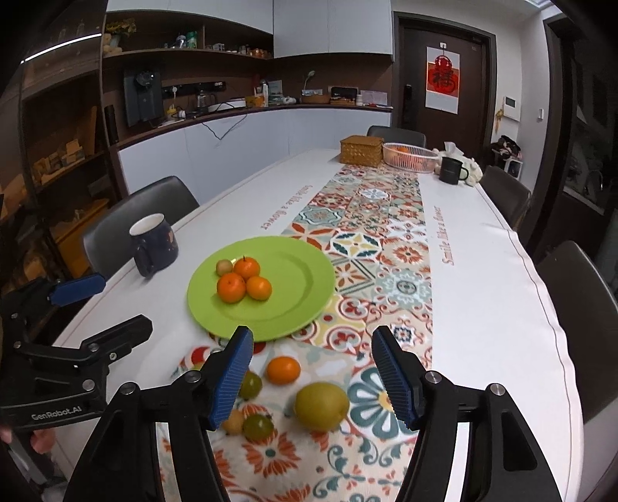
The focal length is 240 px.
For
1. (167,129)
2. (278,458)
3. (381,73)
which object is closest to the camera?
(278,458)

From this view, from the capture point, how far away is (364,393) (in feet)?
0.732

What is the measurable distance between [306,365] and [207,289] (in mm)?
187

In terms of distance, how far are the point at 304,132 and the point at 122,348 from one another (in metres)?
2.157

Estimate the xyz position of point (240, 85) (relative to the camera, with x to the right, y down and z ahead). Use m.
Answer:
(-0.657, -1.657, 1.645)

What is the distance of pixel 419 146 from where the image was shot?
114.5 centimetres

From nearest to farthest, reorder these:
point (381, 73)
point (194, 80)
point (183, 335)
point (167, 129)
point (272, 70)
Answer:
point (183, 335) → point (167, 129) → point (194, 80) → point (381, 73) → point (272, 70)

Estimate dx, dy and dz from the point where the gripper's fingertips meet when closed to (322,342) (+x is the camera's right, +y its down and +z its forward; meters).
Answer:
(0.011, 0.056, 0.149)

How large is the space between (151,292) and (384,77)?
7.526 ft

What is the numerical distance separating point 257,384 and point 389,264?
28.4 centimetres

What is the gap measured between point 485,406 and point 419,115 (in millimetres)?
2503

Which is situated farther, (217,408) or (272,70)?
(272,70)

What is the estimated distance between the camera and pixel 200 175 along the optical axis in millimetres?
1129

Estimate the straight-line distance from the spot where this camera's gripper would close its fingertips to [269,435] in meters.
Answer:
0.145

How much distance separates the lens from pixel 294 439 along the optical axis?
18.6cm

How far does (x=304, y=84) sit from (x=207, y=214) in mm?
2043

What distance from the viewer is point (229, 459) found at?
0.163 m

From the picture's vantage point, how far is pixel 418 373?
0.260ft

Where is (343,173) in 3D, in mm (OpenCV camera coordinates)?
(109, -331, 801)

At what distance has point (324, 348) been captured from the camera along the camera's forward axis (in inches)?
10.63

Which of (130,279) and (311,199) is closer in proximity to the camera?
(130,279)

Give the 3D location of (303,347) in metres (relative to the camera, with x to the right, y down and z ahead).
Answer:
(-0.010, 0.097, 0.272)

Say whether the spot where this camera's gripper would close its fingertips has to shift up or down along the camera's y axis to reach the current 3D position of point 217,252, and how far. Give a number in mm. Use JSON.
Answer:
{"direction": "up", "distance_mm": 60}

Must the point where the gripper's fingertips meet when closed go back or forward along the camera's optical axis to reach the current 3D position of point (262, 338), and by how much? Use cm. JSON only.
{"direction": "forward", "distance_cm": 13.0}

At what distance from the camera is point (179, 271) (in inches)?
15.30

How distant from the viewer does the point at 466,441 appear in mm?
159

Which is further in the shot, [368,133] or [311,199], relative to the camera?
[368,133]
